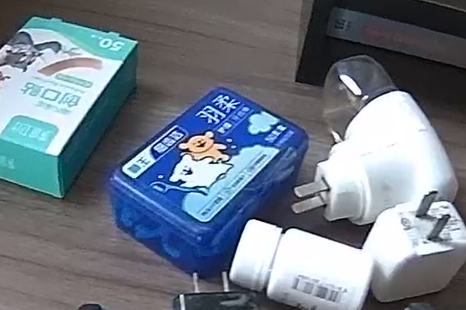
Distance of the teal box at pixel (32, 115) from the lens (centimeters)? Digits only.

28.2

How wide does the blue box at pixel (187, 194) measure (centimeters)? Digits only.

6.0

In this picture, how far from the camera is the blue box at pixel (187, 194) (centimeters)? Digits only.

26.3

